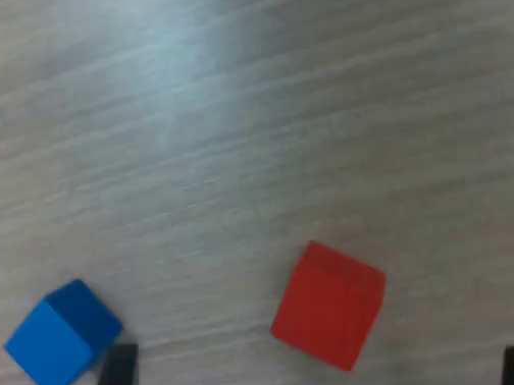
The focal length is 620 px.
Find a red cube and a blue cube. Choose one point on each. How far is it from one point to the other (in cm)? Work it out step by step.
Red cube: pixel (331, 303), depth ≈ 18.0 cm
Blue cube: pixel (70, 330), depth ≈ 20.9 cm
Offset across the image ≈ 8.2 cm
Depth offset = 20.9 - 18.0 = 2.9 cm
Total distance = √(offset across the image² + depth offset²) = √(8.2² + 2.9²) = 8.7 cm
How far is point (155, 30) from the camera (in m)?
0.22
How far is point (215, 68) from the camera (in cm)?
21.1
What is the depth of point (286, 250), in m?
0.21
